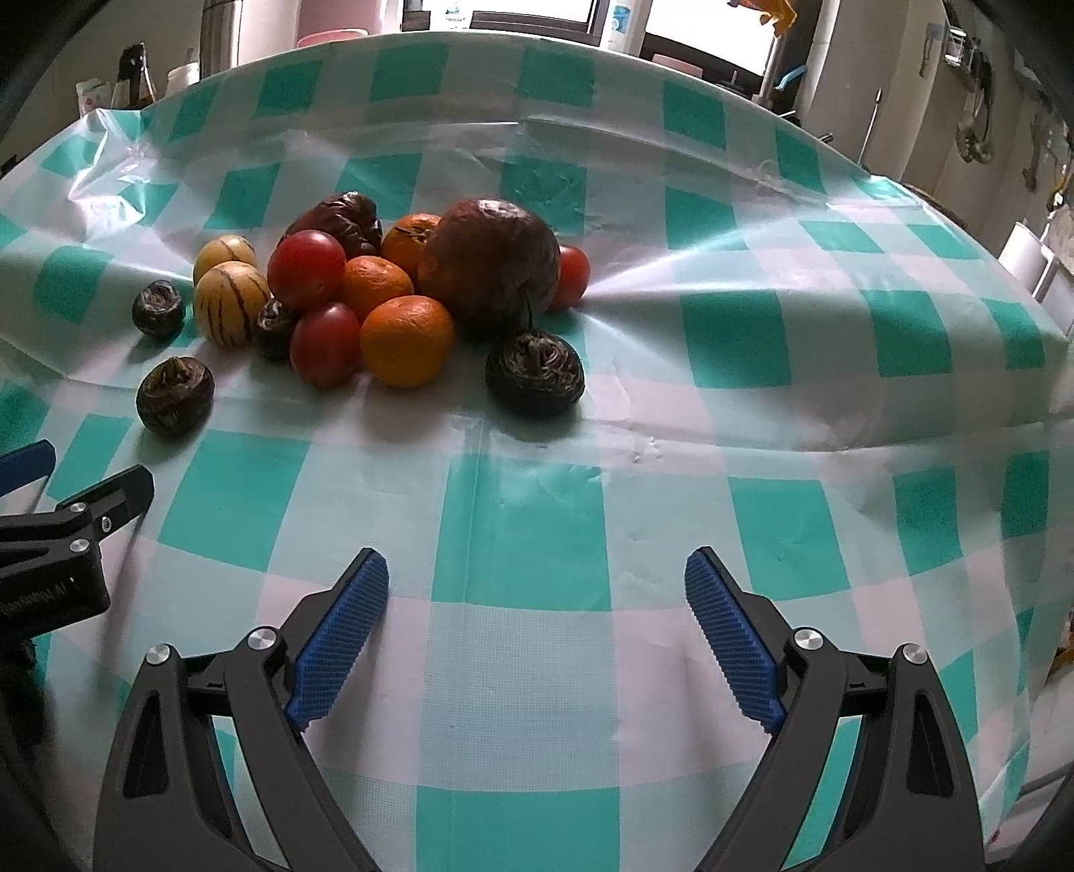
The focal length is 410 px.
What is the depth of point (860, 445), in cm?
17.3
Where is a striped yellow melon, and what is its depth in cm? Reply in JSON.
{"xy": [233, 292], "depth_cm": 14.9}
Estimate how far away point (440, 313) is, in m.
0.152
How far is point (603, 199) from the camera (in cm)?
23.5
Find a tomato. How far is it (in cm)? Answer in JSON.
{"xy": [307, 261], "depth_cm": 14.0}
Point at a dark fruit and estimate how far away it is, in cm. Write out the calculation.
Pixel: (535, 376)
Edges: (485, 373), (583, 373)
Size in the image = 583 - 485 = 98 px
Actual size ≈ 3.9 cm
Depth = focal length · actual size / size in the image = 410 · 3.9 / 98 = 16.3 cm
